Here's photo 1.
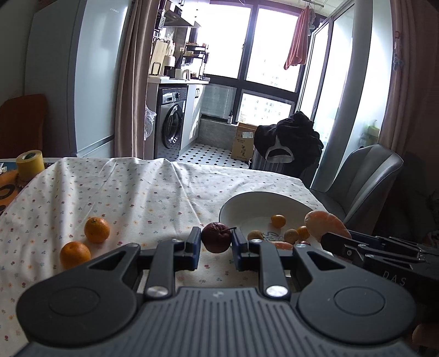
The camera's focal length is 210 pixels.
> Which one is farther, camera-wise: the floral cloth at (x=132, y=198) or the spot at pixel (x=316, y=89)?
spot at pixel (x=316, y=89)
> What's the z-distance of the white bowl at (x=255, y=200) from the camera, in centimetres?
38
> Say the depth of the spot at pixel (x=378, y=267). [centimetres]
11
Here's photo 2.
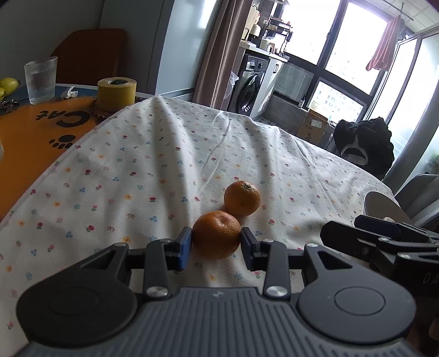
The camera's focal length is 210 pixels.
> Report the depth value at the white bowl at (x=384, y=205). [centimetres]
29
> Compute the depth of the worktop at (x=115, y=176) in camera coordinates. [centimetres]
21
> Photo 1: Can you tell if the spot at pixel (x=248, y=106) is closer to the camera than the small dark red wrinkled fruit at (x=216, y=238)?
Nope
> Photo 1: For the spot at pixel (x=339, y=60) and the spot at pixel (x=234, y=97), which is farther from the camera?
spot at pixel (x=234, y=97)
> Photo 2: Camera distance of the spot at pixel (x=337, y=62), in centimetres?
195
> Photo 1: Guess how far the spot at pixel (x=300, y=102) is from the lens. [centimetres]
234
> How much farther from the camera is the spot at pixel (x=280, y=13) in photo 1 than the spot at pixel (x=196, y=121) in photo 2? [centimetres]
155
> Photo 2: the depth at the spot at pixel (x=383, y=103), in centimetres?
160
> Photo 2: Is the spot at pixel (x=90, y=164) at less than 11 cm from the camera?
Nope
